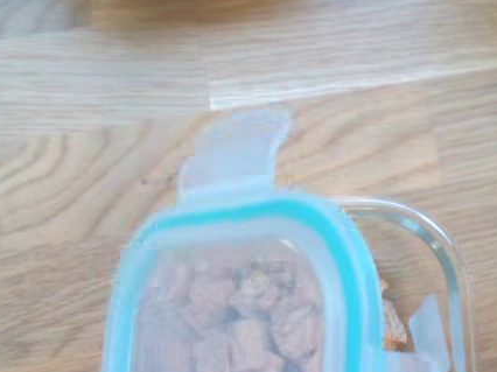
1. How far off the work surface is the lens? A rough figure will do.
0.32 m
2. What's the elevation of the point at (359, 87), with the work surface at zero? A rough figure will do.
0.00 m
